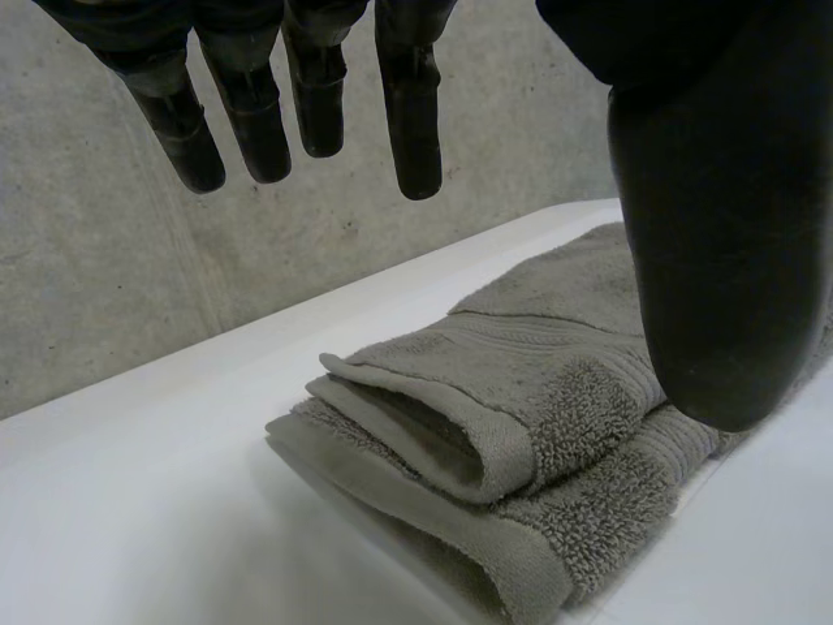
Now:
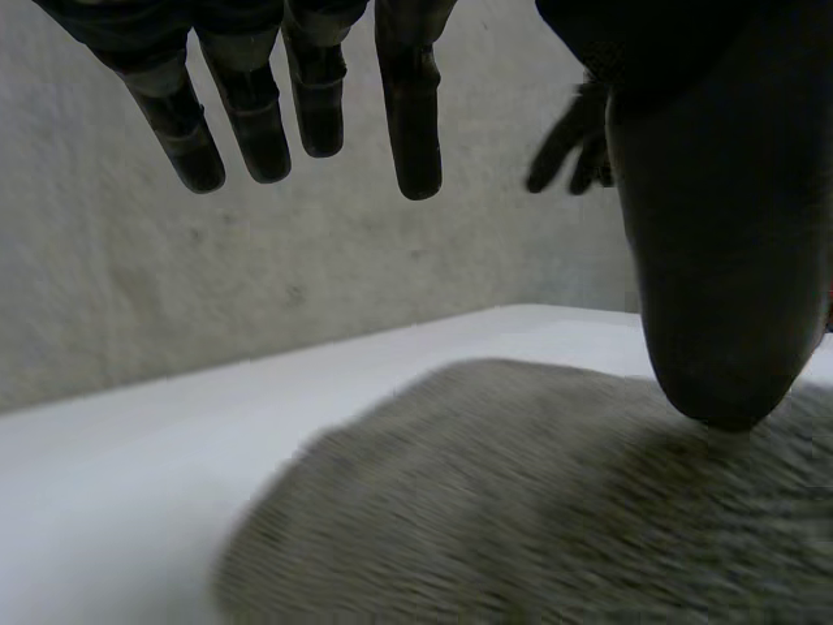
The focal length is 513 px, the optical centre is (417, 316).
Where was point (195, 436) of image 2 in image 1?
[305, 353]
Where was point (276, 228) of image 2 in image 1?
[321, 170]
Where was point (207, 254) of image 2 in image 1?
[267, 204]
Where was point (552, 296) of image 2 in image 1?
[585, 192]
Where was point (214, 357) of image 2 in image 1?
[291, 296]
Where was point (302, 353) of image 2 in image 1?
[365, 280]
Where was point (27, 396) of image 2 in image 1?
[152, 350]
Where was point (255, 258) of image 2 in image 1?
[308, 201]
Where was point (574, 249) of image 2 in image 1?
[601, 141]
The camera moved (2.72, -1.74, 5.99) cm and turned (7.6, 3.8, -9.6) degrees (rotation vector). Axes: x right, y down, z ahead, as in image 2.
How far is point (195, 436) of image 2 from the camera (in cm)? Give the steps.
In image 1: (305, 353)
Lens distortion: small
With the camera's turn undone = (305, 353) rotated by (-7.6, -3.8, 9.6) degrees = (256, 400)
Shift in x = 256 − 195 = 61 px
Pixels from centre = 256 − 417 = -161 px
Depth = (focal length × move right − pixels from centre × move ahead) ÷ shift = (513 × 2.72 − (-161) × 5.99) ÷ 61 = (1395.36 − (-964.39)) ÷ 61 = 2359.75 ÷ 61 = 38.7 cm
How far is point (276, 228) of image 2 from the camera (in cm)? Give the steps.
In image 1: (321, 170)
Lens distortion: small
With the camera's turn undone = (321, 170) rotated by (-7.6, -3.8, 9.6) degrees = (309, 223)
Shift in x = 309 − 276 = 33 px
Pixels from centre = 309 − 417 = -108 px
Depth = (focal length × move right − pixels from centre × move ahead) ÷ shift = (513 × 2.72 − (-108) × 5.99) ÷ 33 = (1395.36 − (-646.92)) ÷ 33 = 2042.28 ÷ 33 = 61.9 cm
